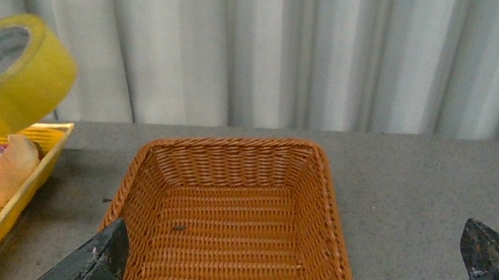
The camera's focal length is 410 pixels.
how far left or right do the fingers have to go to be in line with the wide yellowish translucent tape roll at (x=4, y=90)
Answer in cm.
The arm's lateral step to align the jaws with the wide yellowish translucent tape roll at (x=4, y=90) is 19.8 cm to the left.
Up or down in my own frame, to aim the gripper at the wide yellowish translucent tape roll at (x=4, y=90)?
To aim directly at the wide yellowish translucent tape roll at (x=4, y=90), the end effector must shift, in its own frame, down.
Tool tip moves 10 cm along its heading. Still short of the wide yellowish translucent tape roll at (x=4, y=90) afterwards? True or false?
true
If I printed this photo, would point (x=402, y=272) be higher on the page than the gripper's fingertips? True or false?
False.
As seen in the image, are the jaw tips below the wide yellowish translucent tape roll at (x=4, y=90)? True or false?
True.
